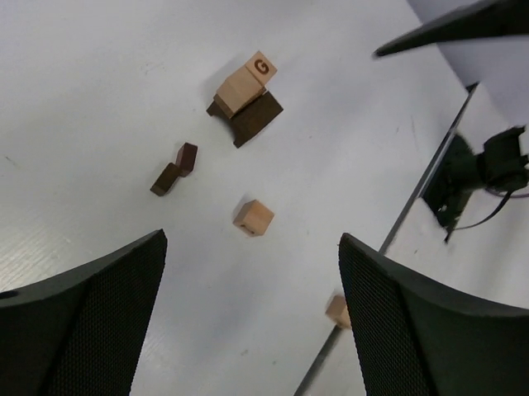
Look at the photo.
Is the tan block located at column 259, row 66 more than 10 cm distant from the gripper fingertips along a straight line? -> Yep.
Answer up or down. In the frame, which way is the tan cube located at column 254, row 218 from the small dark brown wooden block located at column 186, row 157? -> down
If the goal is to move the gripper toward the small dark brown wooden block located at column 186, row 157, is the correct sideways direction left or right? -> left
